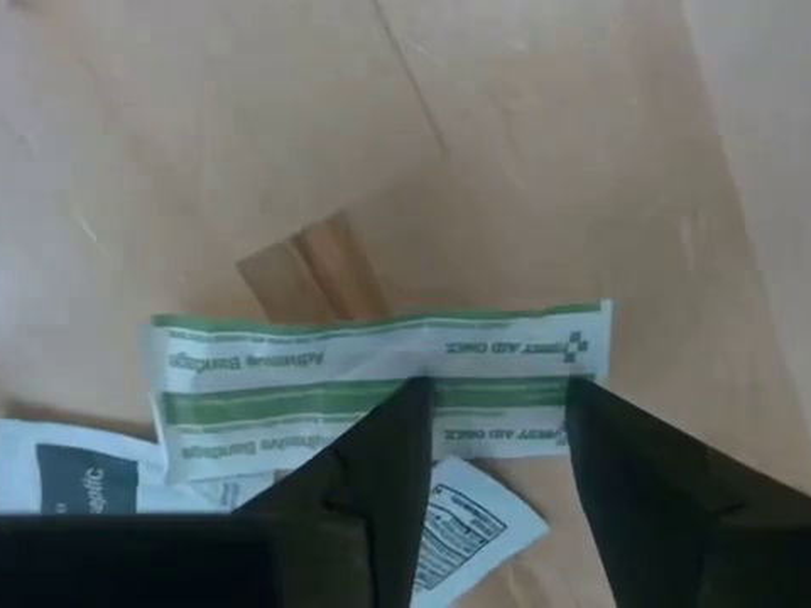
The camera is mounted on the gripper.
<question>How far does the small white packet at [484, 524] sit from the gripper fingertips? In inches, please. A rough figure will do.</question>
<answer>1 in away.</answer>
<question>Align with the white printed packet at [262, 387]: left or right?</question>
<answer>Should be left.</answer>
